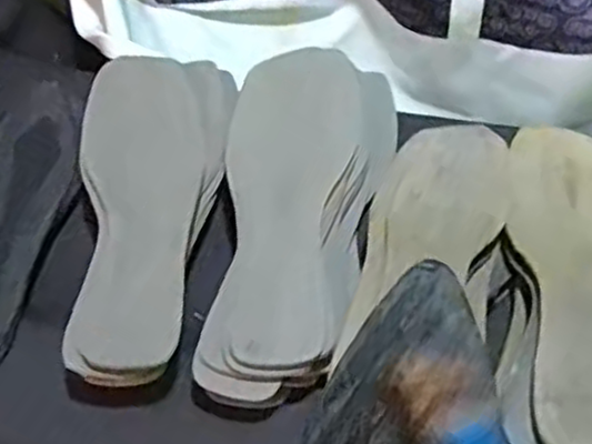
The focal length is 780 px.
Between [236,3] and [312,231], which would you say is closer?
[312,231]

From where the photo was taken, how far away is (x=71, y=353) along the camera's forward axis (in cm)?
49.1

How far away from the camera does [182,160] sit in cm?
55.0

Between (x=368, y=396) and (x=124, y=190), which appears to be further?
(x=124, y=190)

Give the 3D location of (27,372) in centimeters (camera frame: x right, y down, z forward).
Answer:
(-18.3, 10.2, 53.0)

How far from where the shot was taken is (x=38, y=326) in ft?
1.795

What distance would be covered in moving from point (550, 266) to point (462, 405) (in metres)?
0.289

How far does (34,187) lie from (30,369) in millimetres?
157

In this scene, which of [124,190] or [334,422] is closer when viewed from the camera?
[334,422]

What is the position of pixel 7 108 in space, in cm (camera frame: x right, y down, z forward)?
(-24.6, -9.7, 66.3)

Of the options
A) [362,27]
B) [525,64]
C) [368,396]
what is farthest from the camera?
[362,27]

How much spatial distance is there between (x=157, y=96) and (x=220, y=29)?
0.274 metres

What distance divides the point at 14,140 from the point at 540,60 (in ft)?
1.612

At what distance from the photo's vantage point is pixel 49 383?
523mm

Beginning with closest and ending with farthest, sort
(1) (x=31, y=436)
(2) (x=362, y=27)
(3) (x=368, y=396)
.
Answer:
(3) (x=368, y=396)
(1) (x=31, y=436)
(2) (x=362, y=27)

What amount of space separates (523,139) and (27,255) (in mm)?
379

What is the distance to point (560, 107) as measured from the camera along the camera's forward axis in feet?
2.530

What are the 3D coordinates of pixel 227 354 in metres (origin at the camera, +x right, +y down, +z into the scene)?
(-0.042, 0.081, 0.477)

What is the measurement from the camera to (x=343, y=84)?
57.3 centimetres

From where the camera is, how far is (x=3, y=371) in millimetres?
535

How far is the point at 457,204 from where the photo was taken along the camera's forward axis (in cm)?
52.9

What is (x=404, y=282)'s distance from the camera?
1.019 feet

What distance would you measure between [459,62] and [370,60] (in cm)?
10.6
